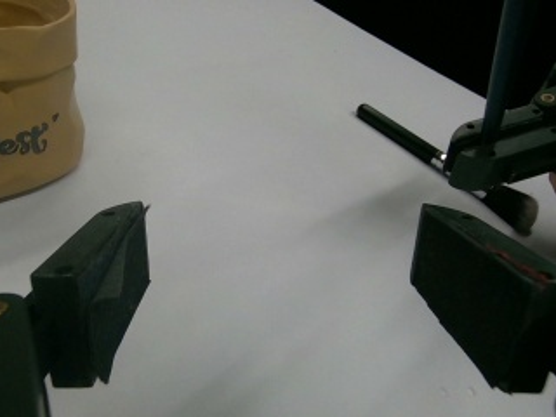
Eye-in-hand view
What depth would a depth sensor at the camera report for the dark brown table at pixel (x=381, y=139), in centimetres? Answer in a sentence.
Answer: This image doesn't seem to have a dark brown table in it.
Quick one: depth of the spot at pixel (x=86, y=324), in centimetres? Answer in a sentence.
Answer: Looking through the camera, the spot at pixel (x=86, y=324) is about 6.3 cm away.
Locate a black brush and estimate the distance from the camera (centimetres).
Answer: (x=405, y=138), 31.0 cm
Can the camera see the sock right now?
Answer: nope
